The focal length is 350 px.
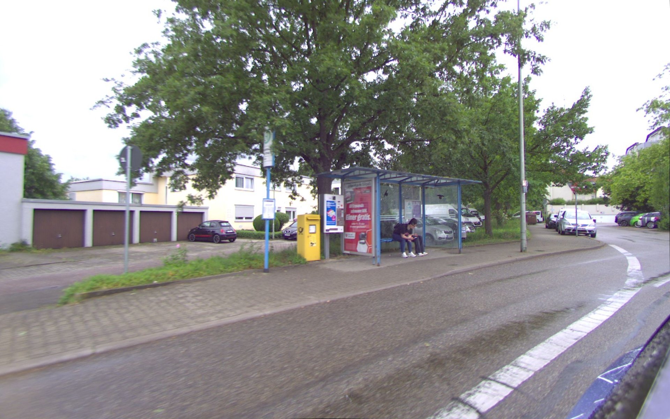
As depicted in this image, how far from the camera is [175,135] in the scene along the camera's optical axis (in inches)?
380

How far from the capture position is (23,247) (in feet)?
54.6

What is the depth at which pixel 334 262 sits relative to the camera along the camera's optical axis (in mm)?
9373

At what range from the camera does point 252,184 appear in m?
31.7

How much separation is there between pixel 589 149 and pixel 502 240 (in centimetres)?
532

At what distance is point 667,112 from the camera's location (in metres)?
38.5

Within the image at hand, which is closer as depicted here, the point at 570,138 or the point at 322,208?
the point at 322,208

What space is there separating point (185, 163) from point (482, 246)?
436 inches

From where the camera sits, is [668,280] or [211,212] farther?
[211,212]

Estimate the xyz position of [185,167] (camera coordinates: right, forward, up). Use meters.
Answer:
(-4.85, 11.57, 1.22)

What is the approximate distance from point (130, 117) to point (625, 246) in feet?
61.4

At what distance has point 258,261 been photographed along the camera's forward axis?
27.7ft

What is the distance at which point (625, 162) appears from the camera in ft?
134

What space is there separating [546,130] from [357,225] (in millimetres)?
10907

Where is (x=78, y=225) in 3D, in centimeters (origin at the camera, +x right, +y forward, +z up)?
(-1392, 1914, -105)

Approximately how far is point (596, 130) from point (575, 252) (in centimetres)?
659

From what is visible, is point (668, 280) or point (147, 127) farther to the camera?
point (147, 127)

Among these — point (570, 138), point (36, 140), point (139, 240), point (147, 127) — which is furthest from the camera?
point (36, 140)

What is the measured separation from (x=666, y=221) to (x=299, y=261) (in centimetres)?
3222

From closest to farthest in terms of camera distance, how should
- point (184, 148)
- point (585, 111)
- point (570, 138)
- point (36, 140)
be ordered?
point (184, 148) < point (585, 111) < point (570, 138) < point (36, 140)

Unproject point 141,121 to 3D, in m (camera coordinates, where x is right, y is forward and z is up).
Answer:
(-5.32, 9.75, 2.28)

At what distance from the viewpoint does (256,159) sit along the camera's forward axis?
16.9 meters

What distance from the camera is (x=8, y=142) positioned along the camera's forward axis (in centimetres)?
1656
